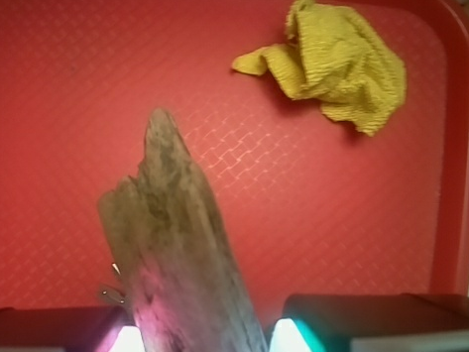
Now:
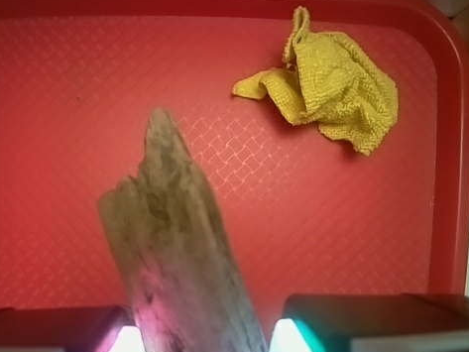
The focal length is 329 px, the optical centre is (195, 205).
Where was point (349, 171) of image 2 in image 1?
[351, 153]
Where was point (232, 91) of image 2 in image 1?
[232, 66]
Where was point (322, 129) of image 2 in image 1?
[324, 109]
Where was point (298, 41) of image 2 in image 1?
[302, 8]
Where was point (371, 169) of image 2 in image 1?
[374, 151]
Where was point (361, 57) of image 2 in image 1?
[368, 32]
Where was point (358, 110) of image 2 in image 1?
[362, 88]
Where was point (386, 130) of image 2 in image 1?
[392, 109]
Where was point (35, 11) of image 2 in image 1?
out of view
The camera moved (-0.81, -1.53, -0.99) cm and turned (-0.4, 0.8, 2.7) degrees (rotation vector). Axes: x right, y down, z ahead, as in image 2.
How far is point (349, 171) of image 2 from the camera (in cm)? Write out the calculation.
Same point in image 1: (351, 153)
Lens distortion: small
Without the rotation = (351, 153) rotated by (0.4, -0.8, -2.7) degrees = (343, 144)
Shift in y = 144 - 171 = -27 px
Pixels from centre = 144 - 205 = -61 px
Depth = (focal length · move down - pixels from centre · move ahead) / shift = (329 · (-1.53) - (-61) · (-0.99)) / (-27) = (-503.37 - 60.39) / (-27) = -563.76 / (-27) = 20.9 cm
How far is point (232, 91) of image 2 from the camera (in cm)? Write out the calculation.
Same point in image 1: (232, 66)
Lens distortion: small
Without the rotation = (232, 66) rotated by (0.4, -0.8, -2.7) degrees = (221, 62)
Shift in y = 62 - 91 = -29 px
Pixels from centre = 62 - 205 = -143 px
Depth = (focal length · move down - pixels from centre · move ahead) / shift = (329 · (-1.53) - (-143) · (-0.99)) / (-29) = (-503.37 - 141.57) / (-29) = -644.94 / (-29) = 22.2 cm
